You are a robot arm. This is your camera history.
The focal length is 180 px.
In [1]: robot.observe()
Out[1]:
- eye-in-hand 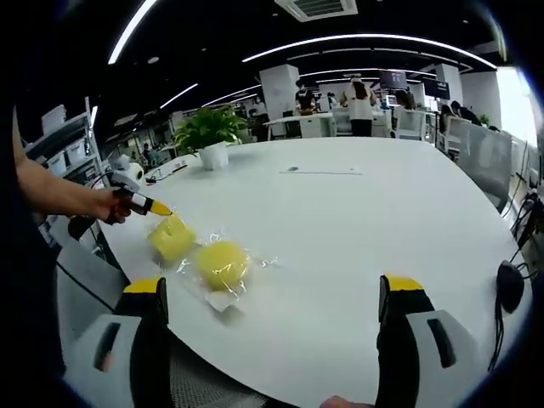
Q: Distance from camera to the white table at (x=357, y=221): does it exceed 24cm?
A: Yes
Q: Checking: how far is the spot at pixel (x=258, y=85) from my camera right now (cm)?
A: 508.4cm, roughly.
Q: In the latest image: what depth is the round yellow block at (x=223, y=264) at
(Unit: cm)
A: 24.2cm from the camera.
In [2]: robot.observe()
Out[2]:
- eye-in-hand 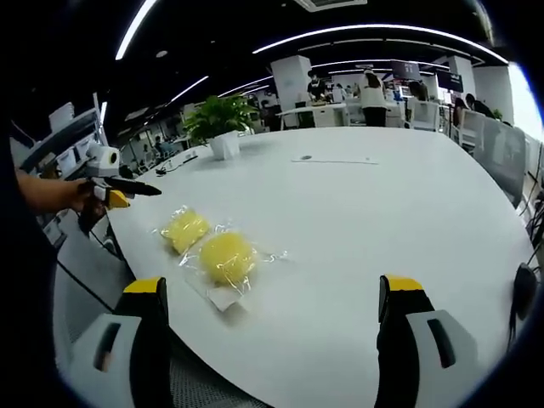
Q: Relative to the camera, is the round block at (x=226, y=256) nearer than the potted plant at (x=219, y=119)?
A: Yes
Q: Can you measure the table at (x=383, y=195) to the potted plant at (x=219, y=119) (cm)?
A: Straight line: 71.0cm.
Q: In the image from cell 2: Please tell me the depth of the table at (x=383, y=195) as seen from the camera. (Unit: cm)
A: The table at (x=383, y=195) sits about 32.6cm away.
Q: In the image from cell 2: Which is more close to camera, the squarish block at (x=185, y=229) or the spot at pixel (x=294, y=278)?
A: It looks like the spot at pixel (x=294, y=278) is nearer.
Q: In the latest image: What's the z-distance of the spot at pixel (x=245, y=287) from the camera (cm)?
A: The spot at pixel (x=245, y=287) sits about 22.5cm away.
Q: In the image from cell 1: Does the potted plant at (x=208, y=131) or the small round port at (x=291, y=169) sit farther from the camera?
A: The potted plant is more distant.
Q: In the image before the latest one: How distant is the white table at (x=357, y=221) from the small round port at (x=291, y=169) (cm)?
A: Approximately 36.9cm.
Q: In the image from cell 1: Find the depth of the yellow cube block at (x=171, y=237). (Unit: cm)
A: The yellow cube block at (x=171, y=237) sits about 32.9cm away.
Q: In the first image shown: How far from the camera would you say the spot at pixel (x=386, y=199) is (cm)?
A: Estimated at 36.4cm.
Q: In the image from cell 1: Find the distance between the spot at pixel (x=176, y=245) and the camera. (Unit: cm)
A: It's roughly 32.9cm from the lens.
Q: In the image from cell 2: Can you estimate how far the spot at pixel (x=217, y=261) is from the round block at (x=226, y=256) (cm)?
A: About 1.6cm apart.
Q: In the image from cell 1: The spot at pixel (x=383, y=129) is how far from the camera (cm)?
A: About 244.3cm.
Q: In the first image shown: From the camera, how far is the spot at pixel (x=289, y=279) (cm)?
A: Approximately 24.6cm.
